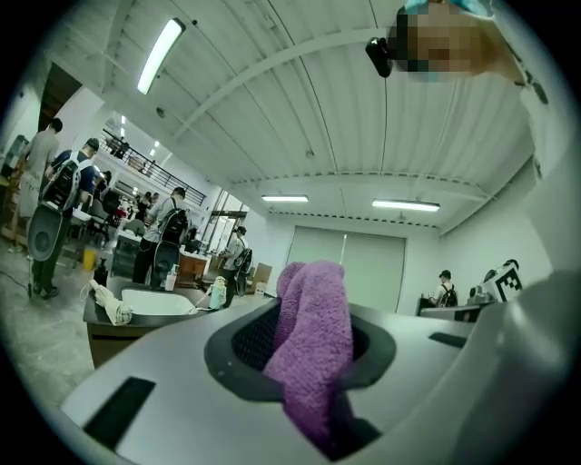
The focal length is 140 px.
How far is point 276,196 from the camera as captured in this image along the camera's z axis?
297.2cm

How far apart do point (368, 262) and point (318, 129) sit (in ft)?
11.324

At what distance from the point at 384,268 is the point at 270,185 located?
365.5cm

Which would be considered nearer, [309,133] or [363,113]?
[363,113]

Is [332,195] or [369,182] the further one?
[332,195]

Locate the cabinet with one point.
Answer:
(113, 338)

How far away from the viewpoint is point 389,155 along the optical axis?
1537 millimetres

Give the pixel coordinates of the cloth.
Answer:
(316, 345)

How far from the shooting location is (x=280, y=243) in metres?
4.630

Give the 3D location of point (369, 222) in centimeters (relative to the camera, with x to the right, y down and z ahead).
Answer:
(219.1, -27.9, 370.1)

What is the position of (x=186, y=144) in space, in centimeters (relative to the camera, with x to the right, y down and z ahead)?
(-223.0, -181.0, 214.0)

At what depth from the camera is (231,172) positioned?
2.971 meters

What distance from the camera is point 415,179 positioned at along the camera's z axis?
1677 millimetres

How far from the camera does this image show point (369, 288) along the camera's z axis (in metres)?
3.296

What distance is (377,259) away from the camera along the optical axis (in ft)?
11.299

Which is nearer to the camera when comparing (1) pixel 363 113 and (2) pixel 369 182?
(1) pixel 363 113

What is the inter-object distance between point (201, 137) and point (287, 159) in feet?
4.959

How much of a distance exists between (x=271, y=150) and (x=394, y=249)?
387.5cm

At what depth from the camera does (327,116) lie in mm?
1312
